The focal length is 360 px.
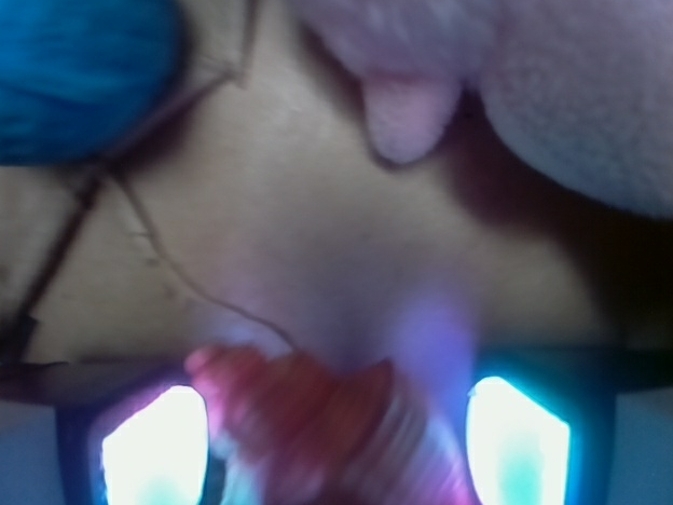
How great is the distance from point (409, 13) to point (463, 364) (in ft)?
0.182

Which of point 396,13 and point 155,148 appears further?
point 155,148

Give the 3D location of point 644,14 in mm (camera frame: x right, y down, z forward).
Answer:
(28, -21, 28)

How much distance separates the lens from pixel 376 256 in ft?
0.209

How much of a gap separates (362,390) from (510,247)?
37 millimetres

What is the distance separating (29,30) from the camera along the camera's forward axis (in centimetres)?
3.4

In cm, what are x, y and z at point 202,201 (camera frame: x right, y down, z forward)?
(-2.4, -0.9, 6.4)

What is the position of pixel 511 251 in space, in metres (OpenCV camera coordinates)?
(0.031, 0.000, 0.063)

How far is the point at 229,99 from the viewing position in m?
0.062

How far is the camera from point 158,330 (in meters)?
0.065

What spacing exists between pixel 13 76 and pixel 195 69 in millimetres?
31

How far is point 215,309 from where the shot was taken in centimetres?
6.5

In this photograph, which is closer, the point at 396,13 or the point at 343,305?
the point at 396,13

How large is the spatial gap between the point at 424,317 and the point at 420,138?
0.031 m

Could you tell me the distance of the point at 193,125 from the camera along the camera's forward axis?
6.3 centimetres

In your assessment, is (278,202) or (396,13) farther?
(278,202)

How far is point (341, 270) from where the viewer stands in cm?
6.4

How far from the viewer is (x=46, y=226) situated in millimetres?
64

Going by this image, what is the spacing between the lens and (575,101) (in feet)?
0.117

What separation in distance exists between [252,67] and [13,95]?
3.7cm

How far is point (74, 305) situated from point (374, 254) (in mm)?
59
